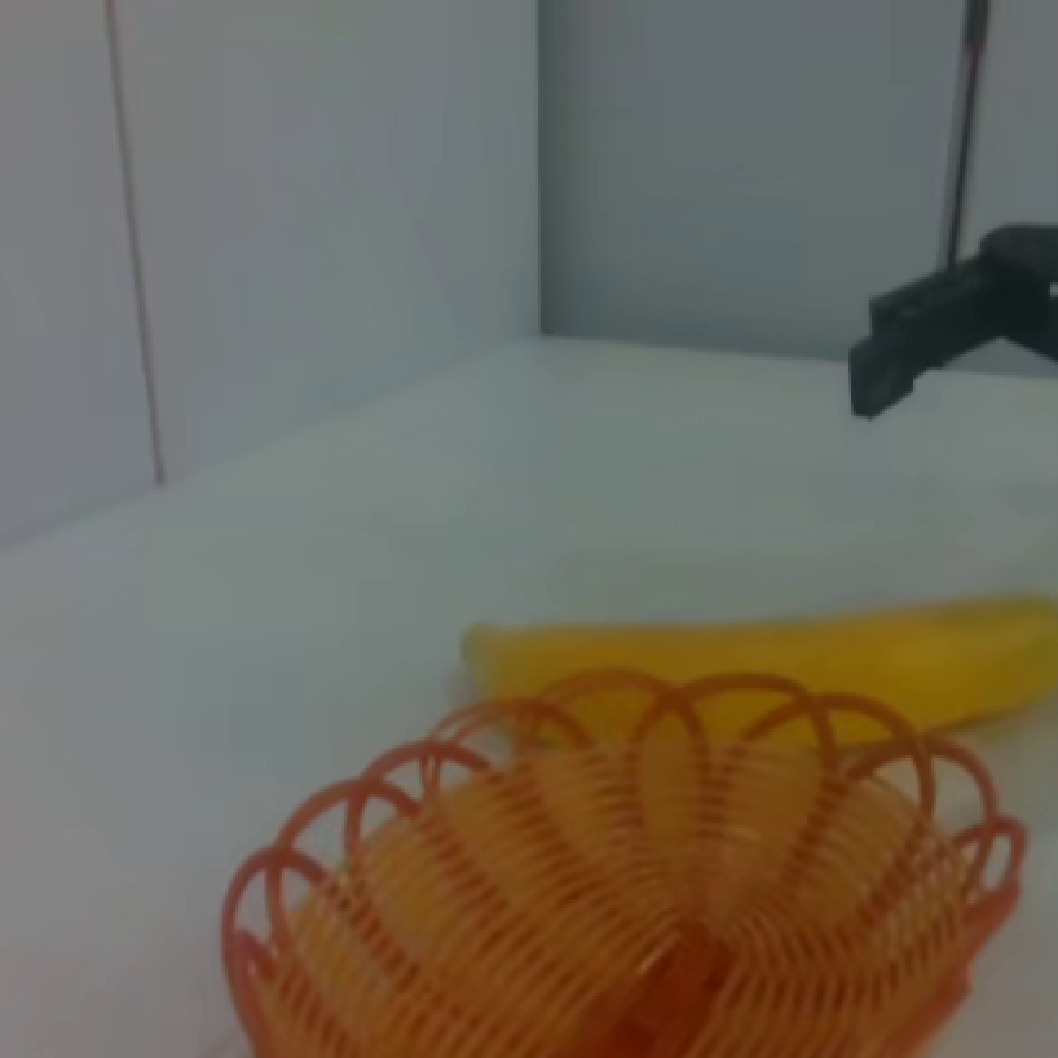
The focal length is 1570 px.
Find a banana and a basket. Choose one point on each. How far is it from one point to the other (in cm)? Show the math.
Banana: at (960, 660), depth ≈ 44.1 cm
Basket: at (570, 989), depth ≈ 31.8 cm
Gap in the image plane ≈ 13.3 cm
Depth gap = 44.1 - 31.8 = 12.3 cm
Total distance = √(gap in the image plane² + depth gap²) = √(13.3² + 12.3²) = 18.1 cm
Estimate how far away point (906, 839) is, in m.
0.333
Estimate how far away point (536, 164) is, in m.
0.976
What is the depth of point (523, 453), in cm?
73.6
